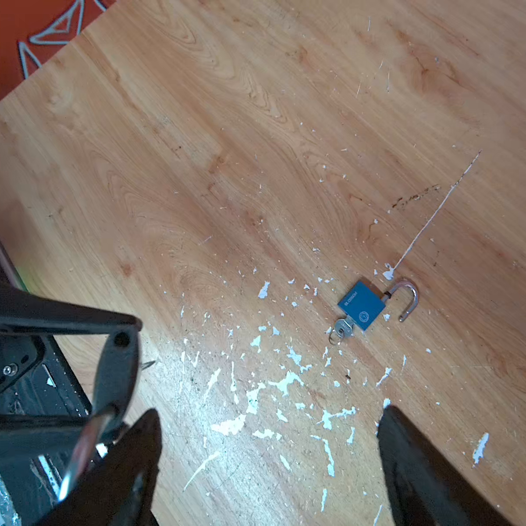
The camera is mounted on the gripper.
Distance from the end of the fingers to the padlock, please.
a) 12.0 centimetres
b) 23.7 centimetres
c) 6.1 centimetres
b) 23.7 centimetres
